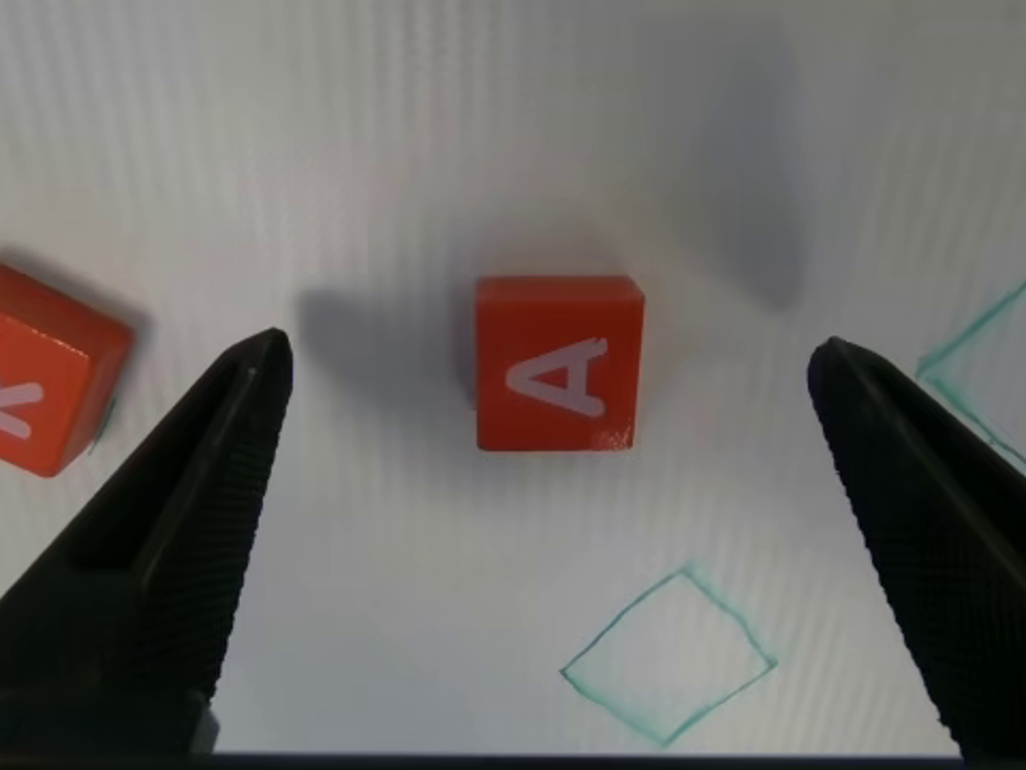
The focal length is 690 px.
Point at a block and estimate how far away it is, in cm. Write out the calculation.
Pixel: (556, 366)
Opposite edges: (558, 276), (558, 450)
Span in the image = 450 - 276 = 174 px
Real span ≈ 3.2 cm
Distance = focal length × real span / span in the image = 690 × 3.2 / 174 = 12.7 cm
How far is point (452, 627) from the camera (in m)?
0.17
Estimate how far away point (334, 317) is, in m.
0.13
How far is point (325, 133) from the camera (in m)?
0.12
